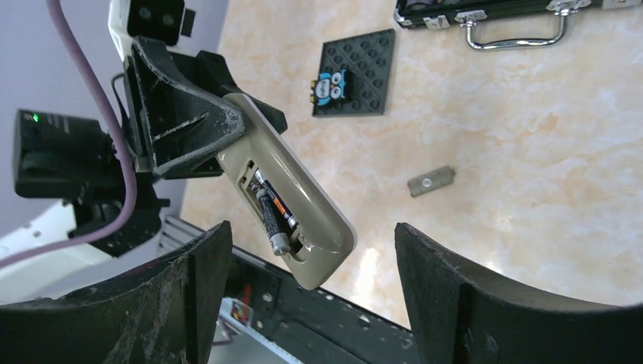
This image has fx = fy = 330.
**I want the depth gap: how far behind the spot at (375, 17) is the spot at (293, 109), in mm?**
80 mm

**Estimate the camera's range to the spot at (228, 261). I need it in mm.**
143 mm

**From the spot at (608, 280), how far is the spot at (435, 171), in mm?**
202 mm

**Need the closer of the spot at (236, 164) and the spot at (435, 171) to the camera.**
The spot at (236, 164)

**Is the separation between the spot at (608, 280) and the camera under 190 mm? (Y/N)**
N

